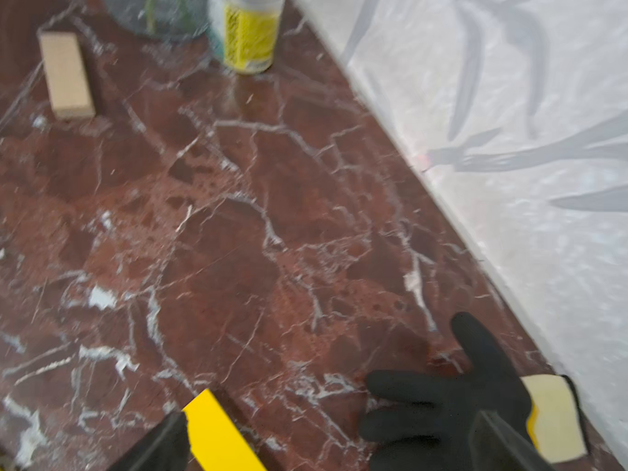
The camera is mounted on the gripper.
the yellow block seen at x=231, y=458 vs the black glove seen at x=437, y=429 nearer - the yellow block
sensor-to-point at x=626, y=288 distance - 30 cm
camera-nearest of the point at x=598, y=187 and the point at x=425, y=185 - the point at x=598, y=187
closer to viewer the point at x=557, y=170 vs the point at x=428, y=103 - the point at x=557, y=170
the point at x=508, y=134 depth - 35 cm
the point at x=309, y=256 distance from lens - 32 cm
